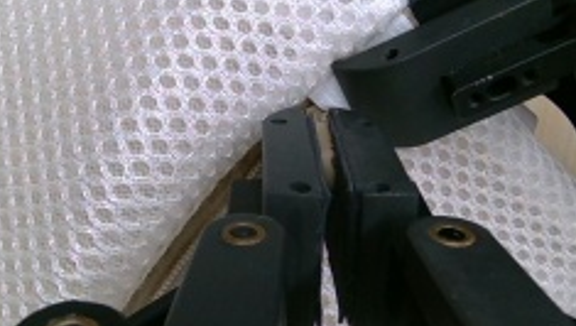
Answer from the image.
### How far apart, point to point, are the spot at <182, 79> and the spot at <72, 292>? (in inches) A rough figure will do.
Just about 2 inches.

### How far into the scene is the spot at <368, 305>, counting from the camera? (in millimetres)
80 millimetres or so.

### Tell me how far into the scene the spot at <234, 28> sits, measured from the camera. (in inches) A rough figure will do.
The depth is 5 inches.

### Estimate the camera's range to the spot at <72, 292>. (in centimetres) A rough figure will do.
I'd say 11 centimetres.

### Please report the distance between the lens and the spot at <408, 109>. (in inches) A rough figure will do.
Close to 4 inches.

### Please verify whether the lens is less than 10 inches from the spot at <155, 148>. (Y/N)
Y

